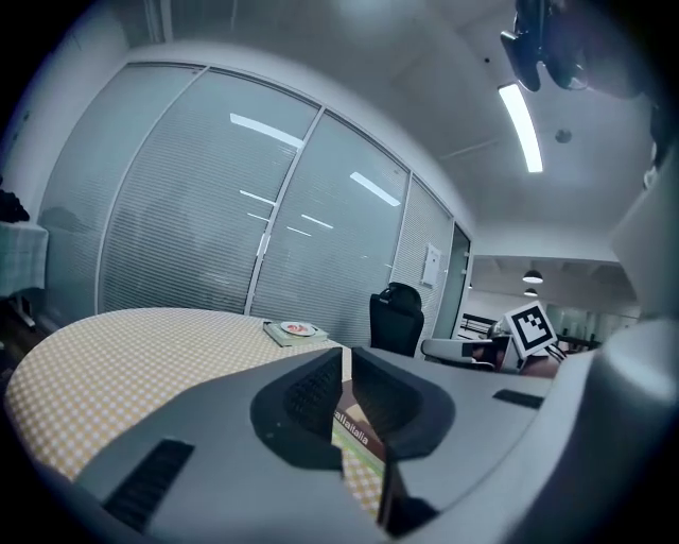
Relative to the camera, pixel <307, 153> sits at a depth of ninety-eight centimetres.
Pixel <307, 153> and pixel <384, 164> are seventy-six centimetres apart.
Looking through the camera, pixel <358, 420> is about twenty-four centimetres away.
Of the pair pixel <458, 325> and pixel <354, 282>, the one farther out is pixel <458, 325>.
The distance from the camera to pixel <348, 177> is one hundred sixteen centimetres.
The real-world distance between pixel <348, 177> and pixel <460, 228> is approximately two hundred nineteen centimetres.
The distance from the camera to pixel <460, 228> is two hundred twenty-four centimetres.
